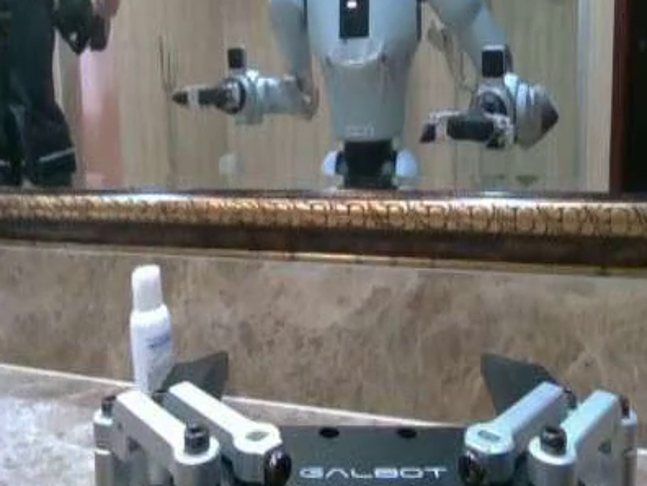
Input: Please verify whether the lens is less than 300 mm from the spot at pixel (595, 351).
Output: no
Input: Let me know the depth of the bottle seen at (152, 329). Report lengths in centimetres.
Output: 50.7 cm
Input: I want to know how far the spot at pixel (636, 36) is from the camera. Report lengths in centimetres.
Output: 135.2 cm
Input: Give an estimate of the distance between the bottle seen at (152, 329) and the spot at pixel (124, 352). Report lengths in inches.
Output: 6.1 in
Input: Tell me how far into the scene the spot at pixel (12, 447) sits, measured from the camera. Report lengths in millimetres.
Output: 559 mm
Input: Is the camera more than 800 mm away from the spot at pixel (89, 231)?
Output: no
